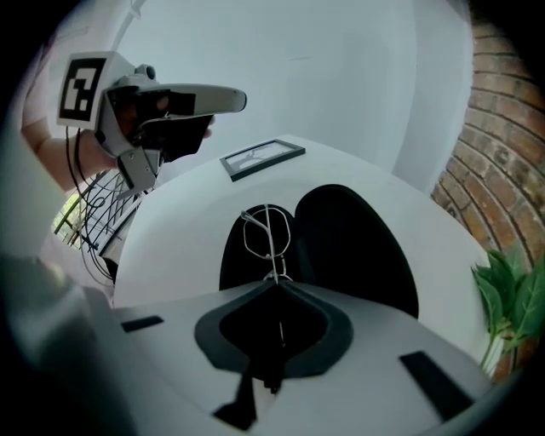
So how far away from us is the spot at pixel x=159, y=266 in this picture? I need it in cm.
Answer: Approximately 15 cm.
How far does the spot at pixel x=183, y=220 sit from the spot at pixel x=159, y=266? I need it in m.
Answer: Approximately 0.09 m.
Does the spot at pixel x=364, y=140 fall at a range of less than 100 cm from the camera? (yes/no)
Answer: Yes.
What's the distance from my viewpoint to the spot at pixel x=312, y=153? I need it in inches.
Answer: Approximately 12 in.
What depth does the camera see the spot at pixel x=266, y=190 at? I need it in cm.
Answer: Approximately 23 cm.
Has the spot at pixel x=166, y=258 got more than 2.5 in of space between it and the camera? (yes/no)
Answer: Yes.
